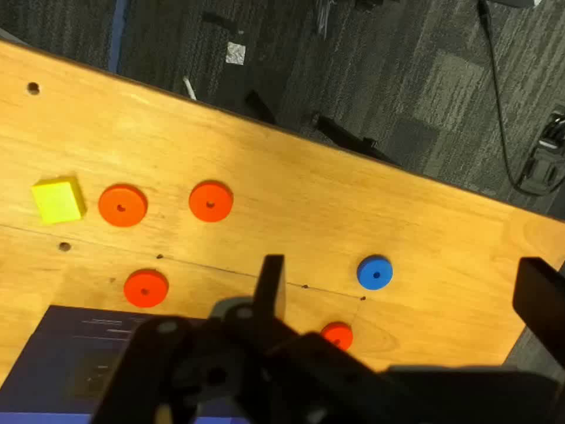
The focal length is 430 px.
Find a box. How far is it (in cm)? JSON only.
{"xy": [55, 365], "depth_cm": 32.9}
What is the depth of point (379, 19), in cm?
117.9
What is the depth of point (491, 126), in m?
1.380
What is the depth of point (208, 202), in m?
0.372
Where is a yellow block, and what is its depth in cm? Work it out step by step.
Location: (57, 202)
Endpoints: (54, 178), (62, 222)
Size in the image = √((62 − 54)² + (222 − 178)²) = 45 px
True size ≈ 3.5 cm
Distance = focal length × true size / size in the image = 430 × 3.5 / 45 = 33.4 cm
